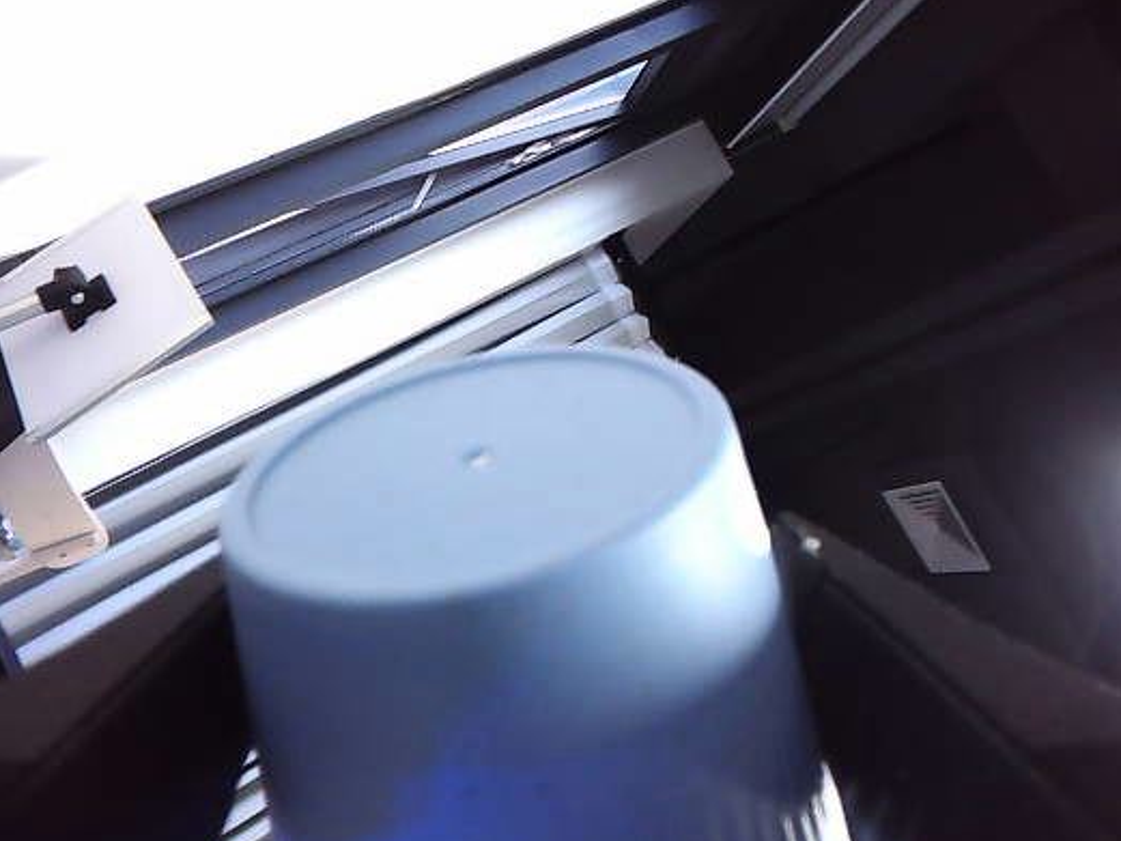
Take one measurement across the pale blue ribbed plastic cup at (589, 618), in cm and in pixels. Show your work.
Physical size ≈ 5.7 cm
Opposite edges: (246, 678), (778, 585)
Size in pixels = √((778 − 246)² + (678 − 585)²) = 540 px
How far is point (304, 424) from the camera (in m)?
0.119
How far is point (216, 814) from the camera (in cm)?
11.0
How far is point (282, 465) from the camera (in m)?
0.113
